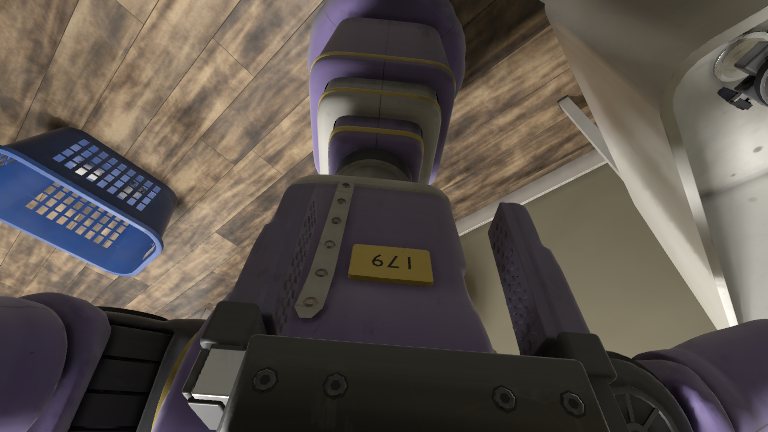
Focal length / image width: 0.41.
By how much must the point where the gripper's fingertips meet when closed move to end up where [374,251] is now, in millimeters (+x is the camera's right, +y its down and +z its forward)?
(-16, 31, 141)

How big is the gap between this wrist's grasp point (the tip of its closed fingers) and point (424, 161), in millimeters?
454

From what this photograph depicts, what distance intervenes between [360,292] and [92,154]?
4.796 feet

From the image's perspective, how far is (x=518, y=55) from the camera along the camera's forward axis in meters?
1.000

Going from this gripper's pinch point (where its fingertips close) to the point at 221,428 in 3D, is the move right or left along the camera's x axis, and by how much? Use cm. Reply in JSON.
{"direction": "left", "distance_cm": 3.5}

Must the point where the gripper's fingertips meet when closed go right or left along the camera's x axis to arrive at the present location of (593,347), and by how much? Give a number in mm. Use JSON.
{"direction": "right", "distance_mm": 43}

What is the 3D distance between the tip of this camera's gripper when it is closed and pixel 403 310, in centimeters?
10.8

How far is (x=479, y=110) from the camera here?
111.9 cm

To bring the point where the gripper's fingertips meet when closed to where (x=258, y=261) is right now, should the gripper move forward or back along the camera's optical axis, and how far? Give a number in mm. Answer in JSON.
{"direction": "back", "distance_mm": 36}

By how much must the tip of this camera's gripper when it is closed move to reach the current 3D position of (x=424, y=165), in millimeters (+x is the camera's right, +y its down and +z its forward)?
(62, -85, 446)

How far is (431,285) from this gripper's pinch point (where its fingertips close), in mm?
133

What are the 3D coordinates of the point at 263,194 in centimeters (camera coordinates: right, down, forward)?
(-50.9, -9.1, 140.6)

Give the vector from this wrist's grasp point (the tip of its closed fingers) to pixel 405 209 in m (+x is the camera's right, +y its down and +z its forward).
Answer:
(0.014, -0.004, 0.211)

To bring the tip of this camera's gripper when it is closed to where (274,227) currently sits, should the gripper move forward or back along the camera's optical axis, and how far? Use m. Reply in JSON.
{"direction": "back", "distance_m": 0.026}

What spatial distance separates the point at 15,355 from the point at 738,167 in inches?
36.78

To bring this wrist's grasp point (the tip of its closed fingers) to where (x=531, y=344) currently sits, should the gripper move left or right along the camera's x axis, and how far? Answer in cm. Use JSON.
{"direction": "right", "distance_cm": 3.2}

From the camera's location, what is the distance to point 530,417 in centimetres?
6.0

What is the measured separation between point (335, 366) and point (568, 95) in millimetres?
1248

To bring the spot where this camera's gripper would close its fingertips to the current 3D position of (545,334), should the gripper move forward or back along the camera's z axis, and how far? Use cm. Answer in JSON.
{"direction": "back", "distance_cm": 4.5}

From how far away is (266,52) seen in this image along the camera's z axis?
1.027 meters
